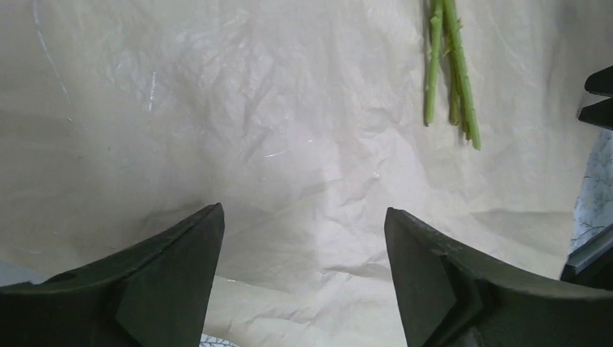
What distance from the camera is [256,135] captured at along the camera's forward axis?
0.164 m

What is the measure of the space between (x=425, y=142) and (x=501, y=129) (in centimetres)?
8.6

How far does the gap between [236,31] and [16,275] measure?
0.126 meters

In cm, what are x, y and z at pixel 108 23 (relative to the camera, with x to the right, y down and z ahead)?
(-7.4, -5.7, 13.0)

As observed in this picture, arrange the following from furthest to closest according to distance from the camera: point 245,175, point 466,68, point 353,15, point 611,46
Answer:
point 611,46 → point 466,68 → point 353,15 → point 245,175

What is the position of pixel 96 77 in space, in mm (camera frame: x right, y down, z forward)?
(-79, -36, 130)

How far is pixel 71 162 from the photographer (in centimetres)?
12.8

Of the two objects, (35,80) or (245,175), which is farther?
(245,175)

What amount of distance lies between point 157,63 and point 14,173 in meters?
0.064

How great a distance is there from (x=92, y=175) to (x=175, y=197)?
1.24 inches

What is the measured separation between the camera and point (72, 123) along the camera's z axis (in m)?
0.127

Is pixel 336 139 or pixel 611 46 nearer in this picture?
pixel 336 139

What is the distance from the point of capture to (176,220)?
0.147 meters

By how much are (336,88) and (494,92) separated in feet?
0.474

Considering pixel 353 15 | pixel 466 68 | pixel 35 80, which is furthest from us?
pixel 466 68

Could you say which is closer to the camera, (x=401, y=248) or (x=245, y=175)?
(x=401, y=248)

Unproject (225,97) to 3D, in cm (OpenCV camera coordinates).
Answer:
(-3.6, -3.4, 15.5)

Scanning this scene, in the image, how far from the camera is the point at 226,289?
158 mm

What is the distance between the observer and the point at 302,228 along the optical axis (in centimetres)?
18.0

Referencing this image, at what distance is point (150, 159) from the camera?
0.463 ft

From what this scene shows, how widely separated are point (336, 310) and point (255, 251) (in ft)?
0.198

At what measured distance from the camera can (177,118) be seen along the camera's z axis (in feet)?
0.477

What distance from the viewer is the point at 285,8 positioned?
16.5cm
